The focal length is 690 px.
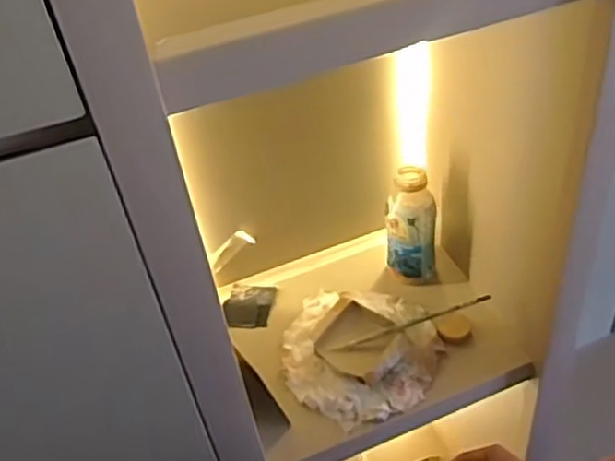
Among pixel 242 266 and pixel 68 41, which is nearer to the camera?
pixel 68 41

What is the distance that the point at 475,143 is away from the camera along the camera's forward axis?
2.484 ft

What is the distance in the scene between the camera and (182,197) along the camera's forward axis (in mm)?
444

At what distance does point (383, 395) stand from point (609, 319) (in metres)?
0.777

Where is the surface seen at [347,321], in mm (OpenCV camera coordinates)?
(47, 108, 818)

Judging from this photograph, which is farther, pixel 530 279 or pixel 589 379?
pixel 589 379

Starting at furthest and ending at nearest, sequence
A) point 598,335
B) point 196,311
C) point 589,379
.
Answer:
point 589,379 > point 598,335 > point 196,311

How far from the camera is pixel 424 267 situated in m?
0.867

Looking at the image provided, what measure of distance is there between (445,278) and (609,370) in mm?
1070

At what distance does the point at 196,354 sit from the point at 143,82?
23.6 cm

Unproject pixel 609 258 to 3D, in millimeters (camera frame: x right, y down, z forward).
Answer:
(557, 52, 1249)

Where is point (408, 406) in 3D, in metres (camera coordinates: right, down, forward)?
(0.109, 0.191, 0.747)

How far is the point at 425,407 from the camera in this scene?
29.69 inches

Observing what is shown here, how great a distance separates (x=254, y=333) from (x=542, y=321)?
337mm

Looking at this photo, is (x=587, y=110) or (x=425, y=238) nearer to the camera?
(x=587, y=110)

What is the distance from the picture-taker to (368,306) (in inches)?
32.37

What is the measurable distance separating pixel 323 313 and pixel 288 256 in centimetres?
11.6

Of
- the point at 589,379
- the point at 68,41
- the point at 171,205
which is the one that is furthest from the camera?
the point at 589,379

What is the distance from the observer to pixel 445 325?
821 mm

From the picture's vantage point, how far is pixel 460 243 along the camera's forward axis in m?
0.889

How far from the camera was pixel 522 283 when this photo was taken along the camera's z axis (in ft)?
2.495

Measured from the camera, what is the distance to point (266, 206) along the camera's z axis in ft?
2.852

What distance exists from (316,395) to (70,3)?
533 mm
